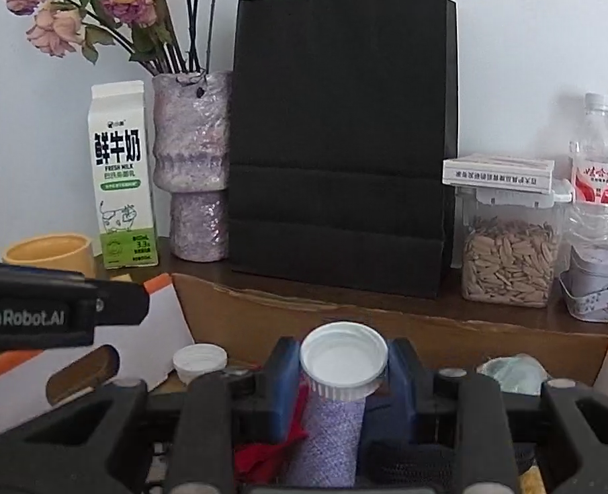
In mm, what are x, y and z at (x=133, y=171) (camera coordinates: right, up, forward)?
(-210, 91, 584)

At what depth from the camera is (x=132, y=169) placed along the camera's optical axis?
58.4 centimetres

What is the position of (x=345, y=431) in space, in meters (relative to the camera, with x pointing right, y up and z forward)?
(0.016, -0.074, 0.192)

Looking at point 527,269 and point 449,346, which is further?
point 527,269

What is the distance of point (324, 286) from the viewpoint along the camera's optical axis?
0.559 meters

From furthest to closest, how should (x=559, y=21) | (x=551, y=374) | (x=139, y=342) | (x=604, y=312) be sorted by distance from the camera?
(x=559, y=21), (x=604, y=312), (x=139, y=342), (x=551, y=374)

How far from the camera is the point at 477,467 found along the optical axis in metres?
0.062

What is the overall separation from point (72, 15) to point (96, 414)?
1.905 feet

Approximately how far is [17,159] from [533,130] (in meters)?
0.950

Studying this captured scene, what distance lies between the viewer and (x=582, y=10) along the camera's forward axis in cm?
46.7

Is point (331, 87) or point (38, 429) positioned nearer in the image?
point (38, 429)

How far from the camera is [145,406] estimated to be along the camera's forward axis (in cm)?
8.9

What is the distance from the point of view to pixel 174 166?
59.3cm

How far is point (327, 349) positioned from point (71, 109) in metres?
0.833

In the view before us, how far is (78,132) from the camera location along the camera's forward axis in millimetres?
816

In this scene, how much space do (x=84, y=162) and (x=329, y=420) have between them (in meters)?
0.779

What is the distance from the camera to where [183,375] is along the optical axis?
352mm

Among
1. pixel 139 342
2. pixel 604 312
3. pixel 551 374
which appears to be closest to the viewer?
pixel 551 374

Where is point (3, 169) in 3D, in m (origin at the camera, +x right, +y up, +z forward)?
(-0.662, 0.163, 0.941)

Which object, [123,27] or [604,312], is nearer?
[604,312]

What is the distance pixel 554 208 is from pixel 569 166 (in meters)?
0.123

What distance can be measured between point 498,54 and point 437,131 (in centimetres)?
15.9

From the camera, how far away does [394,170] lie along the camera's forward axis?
0.499 meters
